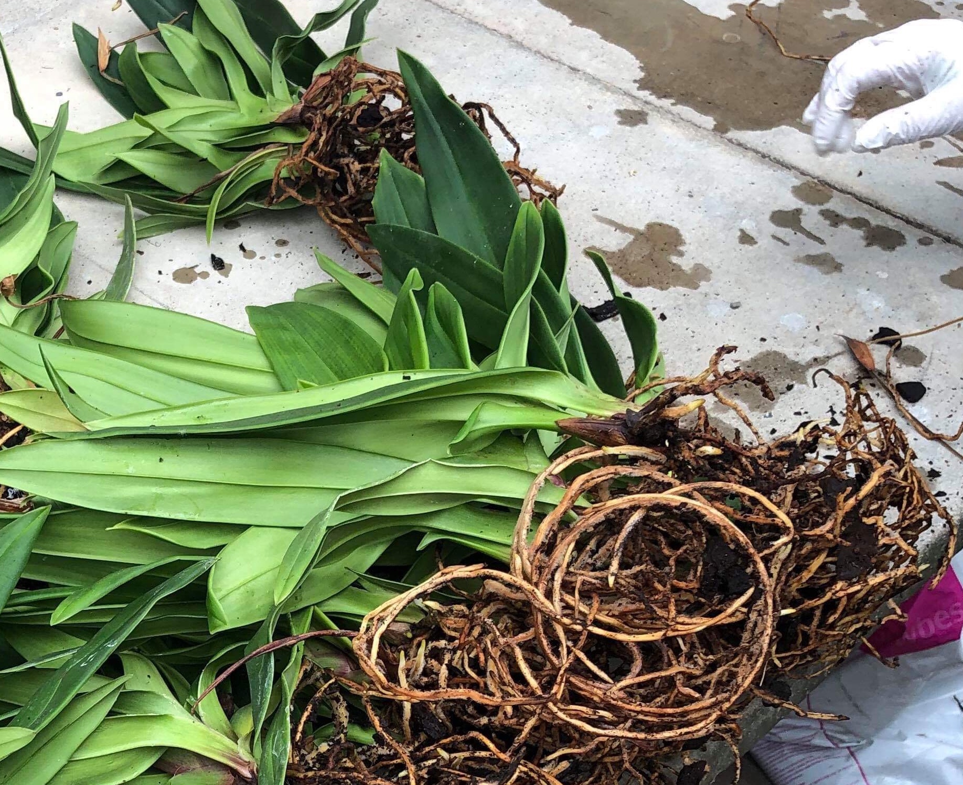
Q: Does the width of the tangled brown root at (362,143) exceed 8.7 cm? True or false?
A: true
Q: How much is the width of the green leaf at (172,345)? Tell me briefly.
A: 4.1 cm wide.
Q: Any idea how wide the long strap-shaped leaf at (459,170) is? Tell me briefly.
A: Around 5.3 cm across.
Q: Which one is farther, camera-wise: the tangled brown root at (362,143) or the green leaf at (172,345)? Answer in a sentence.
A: The tangled brown root is deeper.
